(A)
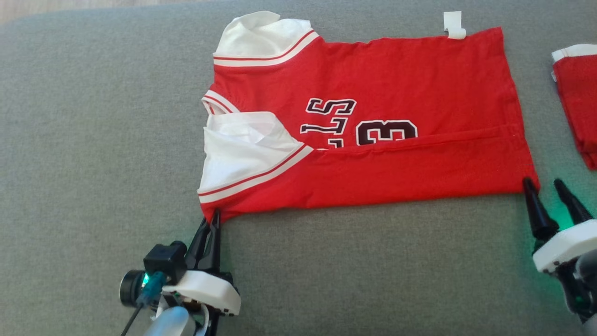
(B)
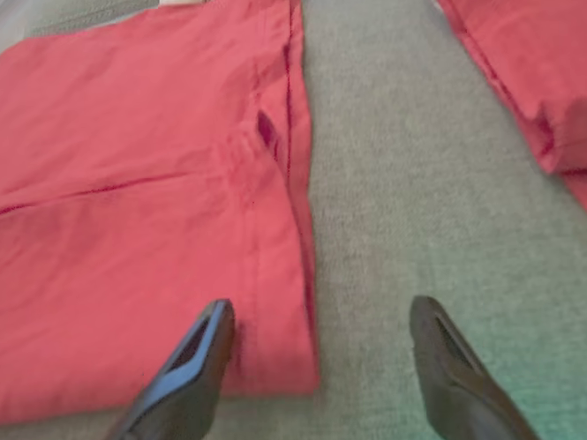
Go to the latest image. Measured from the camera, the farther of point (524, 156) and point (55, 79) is point (55, 79).
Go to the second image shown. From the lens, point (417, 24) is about 19.4 centimeters away.
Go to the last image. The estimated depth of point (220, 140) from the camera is 16.1 centimeters.
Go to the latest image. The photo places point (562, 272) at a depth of 10.5 centimeters.
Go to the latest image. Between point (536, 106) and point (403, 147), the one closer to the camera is point (536, 106).
